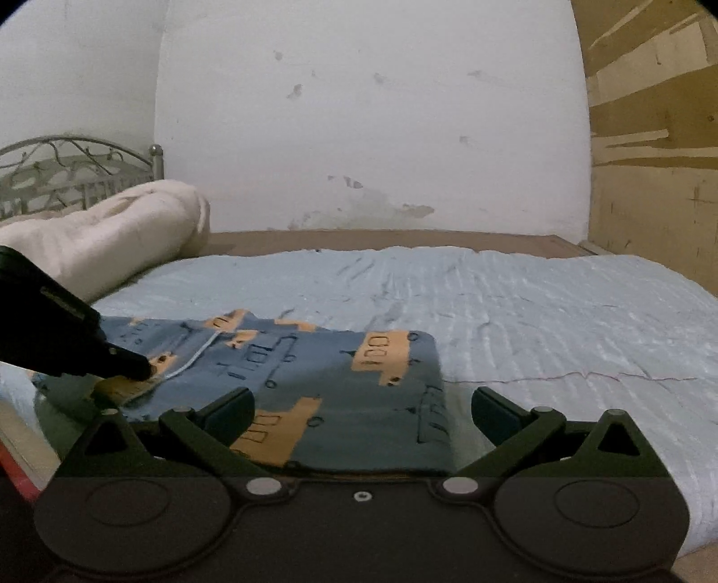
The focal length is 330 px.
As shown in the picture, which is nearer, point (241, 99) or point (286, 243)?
point (286, 243)

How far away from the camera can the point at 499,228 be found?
141.9 centimetres

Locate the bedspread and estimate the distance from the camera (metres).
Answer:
[539,314], 0.383 metres

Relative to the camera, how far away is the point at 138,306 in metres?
0.498

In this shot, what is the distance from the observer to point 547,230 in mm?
1362

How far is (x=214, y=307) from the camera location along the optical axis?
465 mm

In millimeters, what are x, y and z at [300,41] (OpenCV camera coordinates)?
(-329, -1369, 1277)

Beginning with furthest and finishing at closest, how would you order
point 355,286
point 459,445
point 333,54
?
point 333,54
point 355,286
point 459,445

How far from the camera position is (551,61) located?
1.051 meters

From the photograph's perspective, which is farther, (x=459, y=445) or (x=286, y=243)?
(x=286, y=243)

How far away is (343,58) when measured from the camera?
128.0cm

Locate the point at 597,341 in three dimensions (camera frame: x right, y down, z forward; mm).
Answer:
(256, 34, 306)

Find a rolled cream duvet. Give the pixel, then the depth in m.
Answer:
(112,238), 0.584 m

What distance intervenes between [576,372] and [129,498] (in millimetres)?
313

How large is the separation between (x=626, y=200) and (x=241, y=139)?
1.825m

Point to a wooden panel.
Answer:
(651, 180)

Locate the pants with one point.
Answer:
(337,372)

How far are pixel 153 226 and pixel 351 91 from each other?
3.674 feet

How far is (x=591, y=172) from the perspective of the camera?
47.37 inches

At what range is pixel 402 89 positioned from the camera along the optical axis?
129.1 centimetres

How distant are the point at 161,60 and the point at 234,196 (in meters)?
1.203

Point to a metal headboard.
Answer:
(67, 171)
